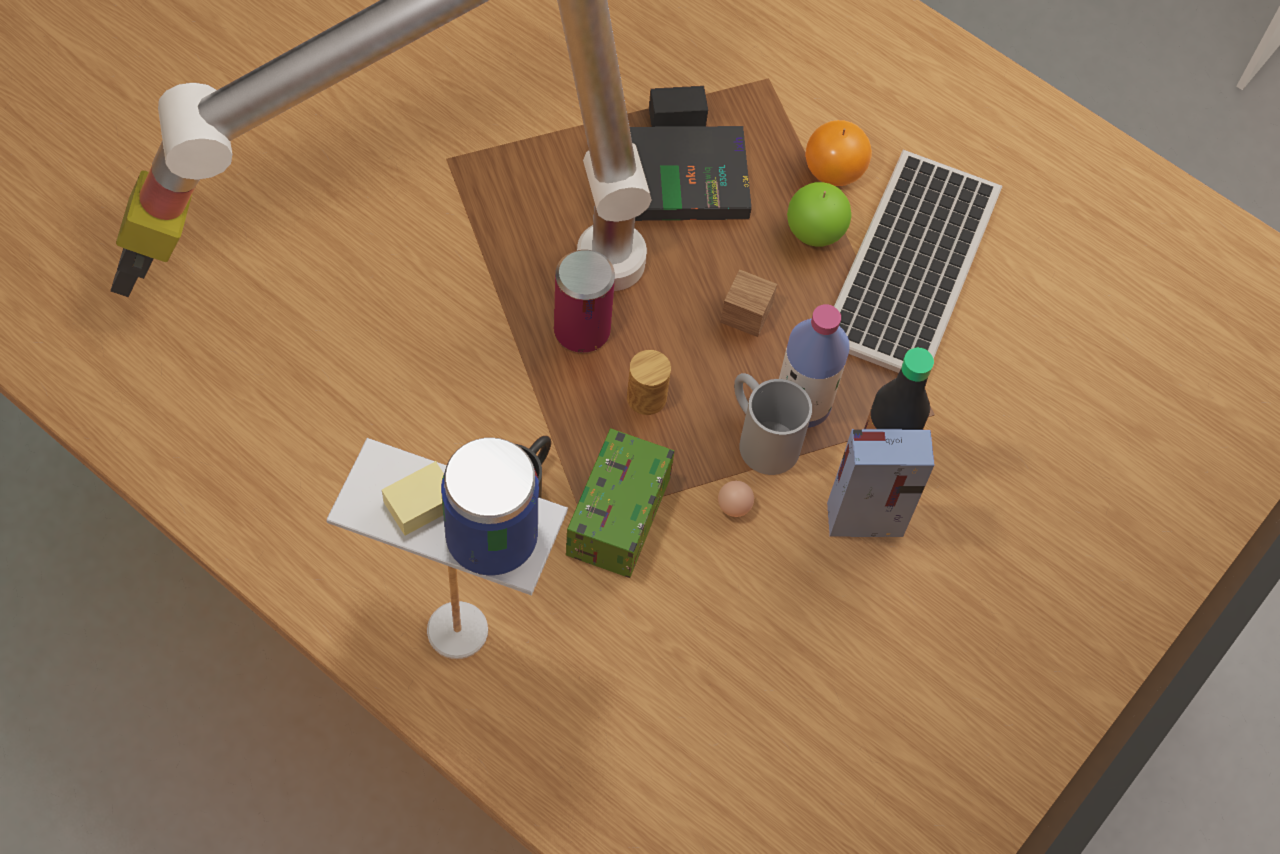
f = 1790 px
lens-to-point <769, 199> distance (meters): 2.19
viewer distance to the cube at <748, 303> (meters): 2.06
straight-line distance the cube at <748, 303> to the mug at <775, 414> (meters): 0.14
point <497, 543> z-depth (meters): 1.55
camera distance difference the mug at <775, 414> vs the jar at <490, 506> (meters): 0.50
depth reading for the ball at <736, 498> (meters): 1.95
